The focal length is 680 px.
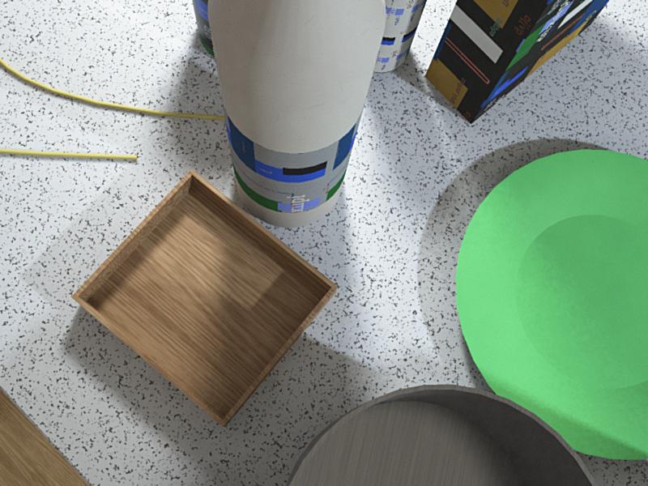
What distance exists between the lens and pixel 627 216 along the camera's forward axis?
1.851ft

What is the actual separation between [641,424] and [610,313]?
0.087m

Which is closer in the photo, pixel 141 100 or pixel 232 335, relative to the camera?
pixel 232 335

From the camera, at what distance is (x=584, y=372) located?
1.736 ft

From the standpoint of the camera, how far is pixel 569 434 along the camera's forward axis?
0.503 metres

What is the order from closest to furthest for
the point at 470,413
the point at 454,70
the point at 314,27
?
the point at 314,27
the point at 470,413
the point at 454,70

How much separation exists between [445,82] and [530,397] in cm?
26.3

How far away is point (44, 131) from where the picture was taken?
1.821 feet

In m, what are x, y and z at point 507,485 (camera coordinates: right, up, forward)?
(0.136, -0.179, 0.503)

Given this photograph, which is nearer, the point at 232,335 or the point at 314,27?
the point at 314,27

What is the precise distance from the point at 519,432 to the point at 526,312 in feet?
0.378

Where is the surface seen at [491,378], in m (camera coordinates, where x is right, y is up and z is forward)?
(0.125, -0.101, 0.509)

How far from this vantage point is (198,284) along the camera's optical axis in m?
0.528

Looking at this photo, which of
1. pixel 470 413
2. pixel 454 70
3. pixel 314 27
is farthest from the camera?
pixel 454 70

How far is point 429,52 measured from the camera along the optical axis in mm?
598

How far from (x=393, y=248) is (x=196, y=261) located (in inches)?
6.18

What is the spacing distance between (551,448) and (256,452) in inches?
8.19

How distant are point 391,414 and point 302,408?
67 millimetres

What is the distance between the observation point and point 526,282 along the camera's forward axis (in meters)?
0.545

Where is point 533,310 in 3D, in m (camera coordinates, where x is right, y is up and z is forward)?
(0.166, -0.054, 0.539)

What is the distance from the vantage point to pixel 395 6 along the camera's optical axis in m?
0.492

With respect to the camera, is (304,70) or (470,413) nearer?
(304,70)

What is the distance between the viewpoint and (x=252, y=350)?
51.7 cm
